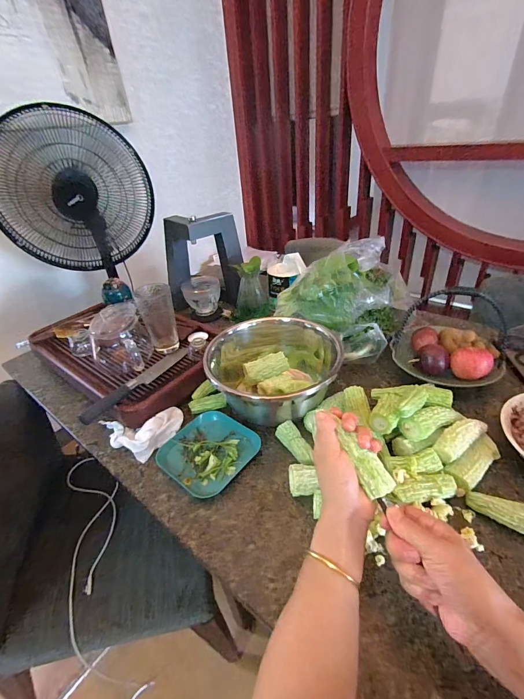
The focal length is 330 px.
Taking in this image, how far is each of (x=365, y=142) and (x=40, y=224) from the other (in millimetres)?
1289

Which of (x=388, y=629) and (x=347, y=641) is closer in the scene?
(x=347, y=641)

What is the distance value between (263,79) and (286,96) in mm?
133

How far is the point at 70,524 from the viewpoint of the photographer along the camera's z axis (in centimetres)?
82.2

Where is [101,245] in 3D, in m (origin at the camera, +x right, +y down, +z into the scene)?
(-0.563, -0.364, 1.151)

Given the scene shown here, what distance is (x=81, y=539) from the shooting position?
0.765 m

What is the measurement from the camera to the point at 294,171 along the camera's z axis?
177.7cm

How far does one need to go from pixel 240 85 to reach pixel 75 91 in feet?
2.693

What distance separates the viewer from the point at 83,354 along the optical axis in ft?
2.501

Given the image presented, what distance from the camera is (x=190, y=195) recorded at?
1707 mm

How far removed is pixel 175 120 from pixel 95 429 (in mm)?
1460

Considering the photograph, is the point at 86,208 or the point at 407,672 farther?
the point at 86,208

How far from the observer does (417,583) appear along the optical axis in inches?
12.21

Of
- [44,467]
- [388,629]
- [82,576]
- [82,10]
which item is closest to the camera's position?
[388,629]

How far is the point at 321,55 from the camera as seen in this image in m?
1.367

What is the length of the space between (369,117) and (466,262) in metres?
0.744

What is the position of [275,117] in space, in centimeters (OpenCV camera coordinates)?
(6.5, -116.8, 164.9)

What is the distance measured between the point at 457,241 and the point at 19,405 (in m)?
1.721

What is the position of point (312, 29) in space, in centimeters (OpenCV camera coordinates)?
(21.4, -135.3, 138.7)

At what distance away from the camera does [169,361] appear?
0.718 m

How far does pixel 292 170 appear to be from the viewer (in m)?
1.777

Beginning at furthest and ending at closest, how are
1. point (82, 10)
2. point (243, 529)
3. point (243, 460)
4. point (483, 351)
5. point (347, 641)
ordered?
point (82, 10) → point (483, 351) → point (243, 460) → point (243, 529) → point (347, 641)
